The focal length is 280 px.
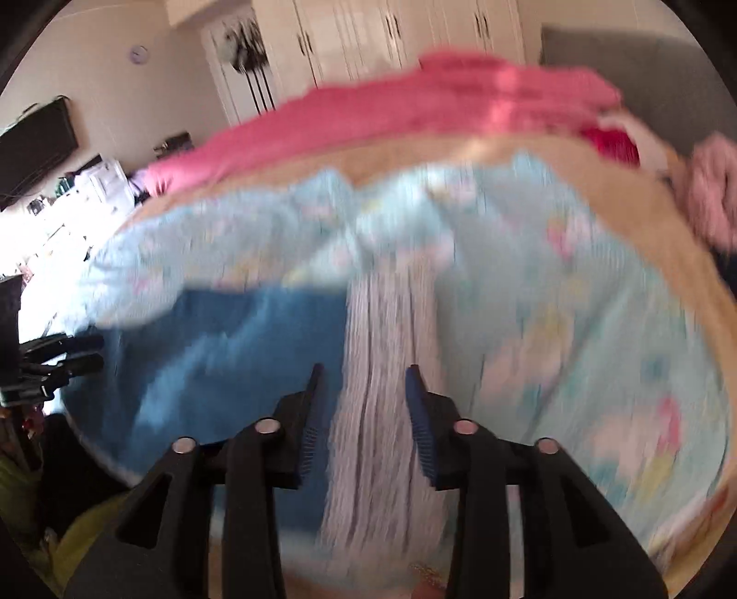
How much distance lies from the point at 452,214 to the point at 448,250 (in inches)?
3.10

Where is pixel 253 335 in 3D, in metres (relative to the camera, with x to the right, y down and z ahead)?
(-0.105, 0.030, 0.248)

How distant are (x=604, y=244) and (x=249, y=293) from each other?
420mm

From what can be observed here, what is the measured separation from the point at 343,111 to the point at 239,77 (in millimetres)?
3049

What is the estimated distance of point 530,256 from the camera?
263 millimetres

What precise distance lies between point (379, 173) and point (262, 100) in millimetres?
3264

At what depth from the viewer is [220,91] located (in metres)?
2.409

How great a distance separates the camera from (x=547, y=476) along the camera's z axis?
51 mm

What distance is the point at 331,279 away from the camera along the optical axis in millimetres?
300

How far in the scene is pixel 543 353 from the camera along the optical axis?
0.178m

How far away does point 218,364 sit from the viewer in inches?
8.91

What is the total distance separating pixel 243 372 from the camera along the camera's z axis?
217mm

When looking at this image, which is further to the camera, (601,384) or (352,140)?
(352,140)

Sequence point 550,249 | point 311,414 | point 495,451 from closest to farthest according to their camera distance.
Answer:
point 495,451
point 311,414
point 550,249

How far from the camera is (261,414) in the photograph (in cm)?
18.8

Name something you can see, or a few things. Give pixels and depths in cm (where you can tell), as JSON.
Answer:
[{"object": "pale lace band", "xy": [386, 369]}, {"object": "denim", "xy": [220, 359], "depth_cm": 23.0}]

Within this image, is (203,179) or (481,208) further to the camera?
(203,179)

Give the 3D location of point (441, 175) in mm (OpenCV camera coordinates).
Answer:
(123, -207, 417)
